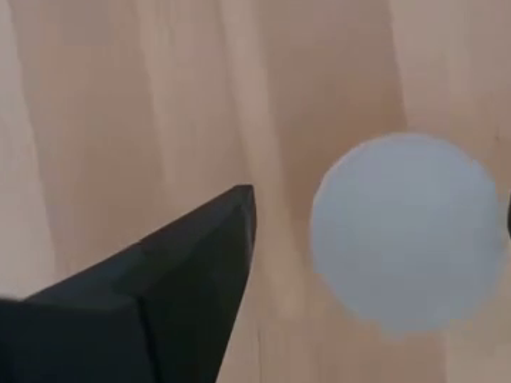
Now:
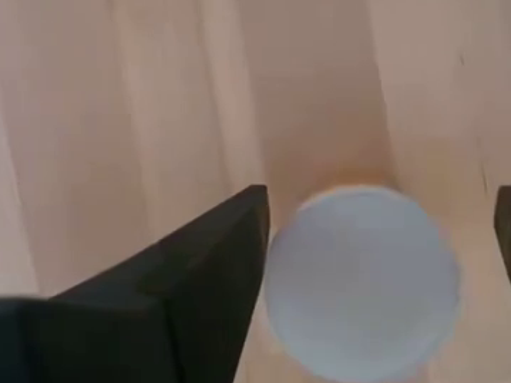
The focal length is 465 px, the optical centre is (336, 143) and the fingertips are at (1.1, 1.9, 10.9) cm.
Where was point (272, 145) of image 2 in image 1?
[287, 122]
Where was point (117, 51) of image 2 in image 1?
[135, 21]
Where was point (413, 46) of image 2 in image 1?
[427, 26]
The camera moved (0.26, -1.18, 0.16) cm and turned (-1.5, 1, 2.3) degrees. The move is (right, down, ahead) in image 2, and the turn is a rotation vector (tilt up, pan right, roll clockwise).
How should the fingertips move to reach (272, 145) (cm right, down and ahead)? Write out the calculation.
In image 1: (287, 122)
Lens distortion: small
Without the rotation = (287, 122) rotated by (1.5, -1, -2.3) degrees = (278, 112)
Parallax in y = 112 - 145 = -33 px
Pixels from centre = 112 - 143 = -31 px
Depth = (focal length * move down - pixels from centre * move ahead) / parallax = (465 * (-1.18) - (-31) * 0.16) / (-33) = (-548.7 - (-4.96)) / (-33) = -543.74 / (-33) = 16.5 cm
Right of the camera = (x - centre x) * depth / focal length = (272 - 336) * 16.5 / 465 = -2.3 cm
Down from the camera = (y - centre y) * depth / focal length = (145 - 143) * 16.5 / 465 = 0.1 cm
Offset = (right, down, depth) - fingertips = (-2.3, 0.1, 16.5) - (1.1, 1.9, 10.9) = (-3.4, -1.8, 5.6) cm
Between the fingers? no
